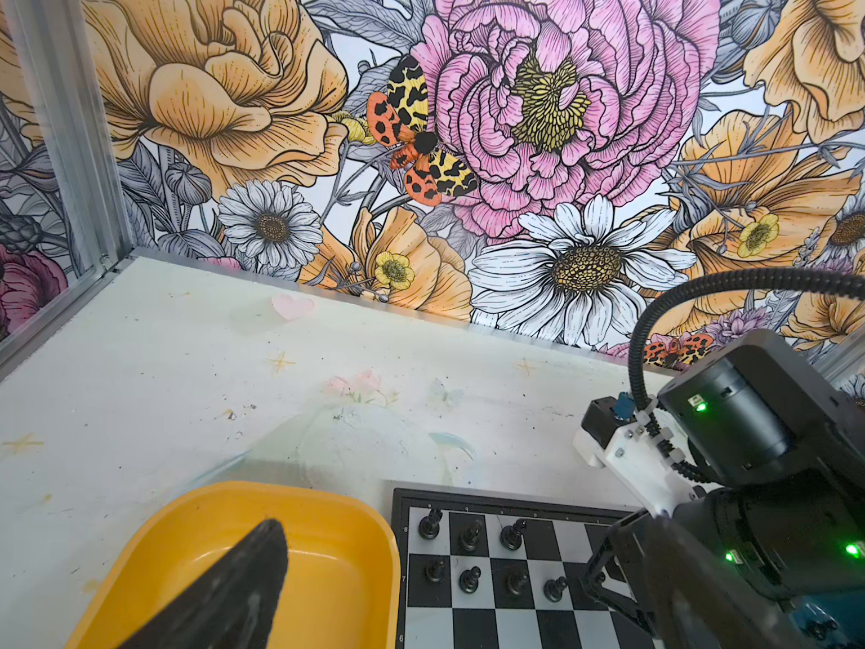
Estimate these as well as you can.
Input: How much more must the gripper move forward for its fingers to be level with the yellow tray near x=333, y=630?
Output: 9.0 cm
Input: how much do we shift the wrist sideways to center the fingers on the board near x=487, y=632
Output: Right by 1.7 cm
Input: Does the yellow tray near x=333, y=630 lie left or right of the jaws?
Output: Left
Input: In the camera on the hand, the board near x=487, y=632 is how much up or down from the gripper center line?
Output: Down by 23.8 cm
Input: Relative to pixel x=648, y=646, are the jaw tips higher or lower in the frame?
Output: Higher
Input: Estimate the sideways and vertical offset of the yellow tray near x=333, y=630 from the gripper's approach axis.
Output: Left by 9.4 cm, then down by 21.3 cm
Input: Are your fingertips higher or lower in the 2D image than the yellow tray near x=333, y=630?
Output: Higher
